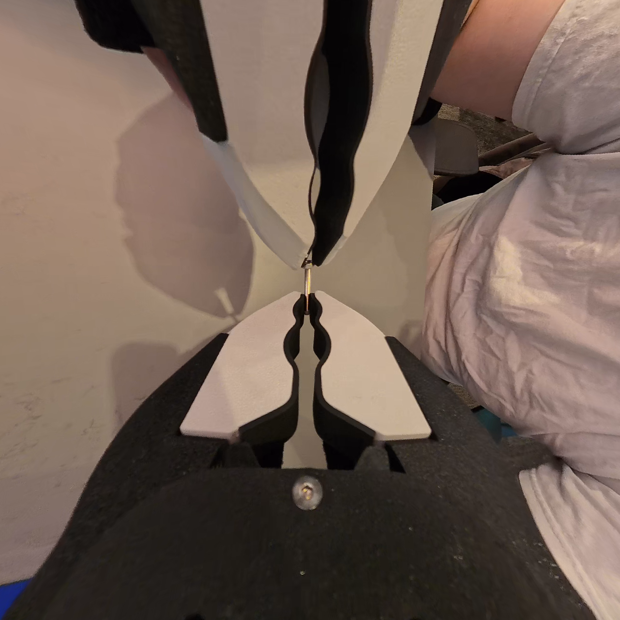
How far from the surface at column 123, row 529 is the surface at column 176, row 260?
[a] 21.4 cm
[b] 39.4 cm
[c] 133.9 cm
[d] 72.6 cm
[a]
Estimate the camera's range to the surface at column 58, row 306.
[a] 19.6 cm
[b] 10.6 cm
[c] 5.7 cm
[a]
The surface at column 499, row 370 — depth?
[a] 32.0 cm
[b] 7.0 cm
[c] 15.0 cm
[a]
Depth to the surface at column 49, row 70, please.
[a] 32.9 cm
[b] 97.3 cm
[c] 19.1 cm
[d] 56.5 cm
[c]
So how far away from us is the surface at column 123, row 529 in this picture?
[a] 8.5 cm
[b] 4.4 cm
[b]
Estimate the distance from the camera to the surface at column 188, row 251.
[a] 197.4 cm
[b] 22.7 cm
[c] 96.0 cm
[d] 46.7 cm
[b]
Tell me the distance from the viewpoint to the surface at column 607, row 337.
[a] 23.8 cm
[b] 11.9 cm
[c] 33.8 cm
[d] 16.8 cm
[a]
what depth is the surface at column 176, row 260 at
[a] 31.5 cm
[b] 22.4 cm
[b]
